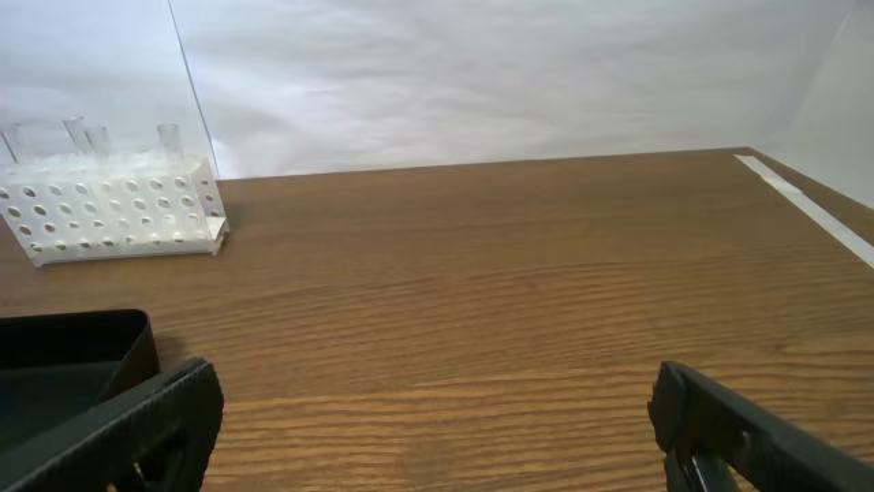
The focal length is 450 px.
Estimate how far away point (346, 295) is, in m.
0.393
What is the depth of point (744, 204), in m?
0.521
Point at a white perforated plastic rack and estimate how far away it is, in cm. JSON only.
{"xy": [99, 205], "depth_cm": 41.7}
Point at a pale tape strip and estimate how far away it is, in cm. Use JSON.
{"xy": [848, 238], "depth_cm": 45.6}
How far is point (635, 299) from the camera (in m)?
0.380
